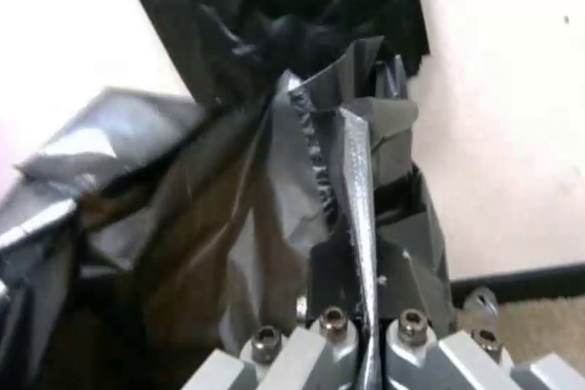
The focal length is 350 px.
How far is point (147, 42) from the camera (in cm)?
48.2
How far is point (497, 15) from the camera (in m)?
0.39
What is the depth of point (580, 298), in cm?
59.7
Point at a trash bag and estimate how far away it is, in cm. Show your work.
Position in the image: (237, 21)
Edge pixels: (157, 32), (425, 32)
Size in pixels = 425 - 157 = 268 px
True size ≈ 32.5 cm
Distance from the camera = focal length · true size / size in pixels = 350 · 32.5 / 268 = 42.4 cm
